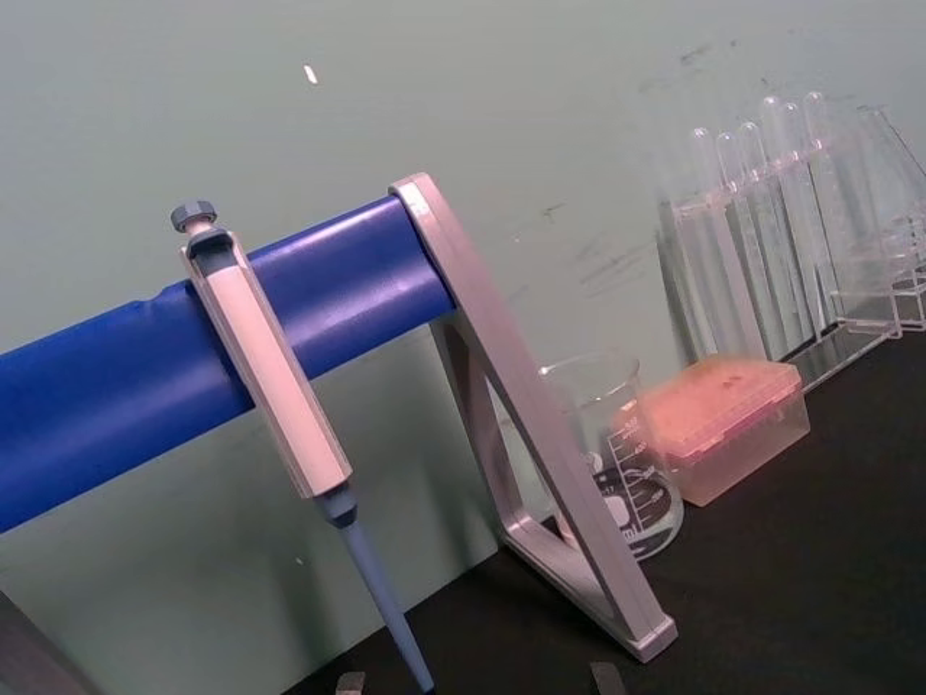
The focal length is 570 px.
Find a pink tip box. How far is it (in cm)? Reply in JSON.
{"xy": [718, 419], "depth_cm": 40.0}
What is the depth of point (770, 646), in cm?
28.8
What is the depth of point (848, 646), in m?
0.271
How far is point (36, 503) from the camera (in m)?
0.240
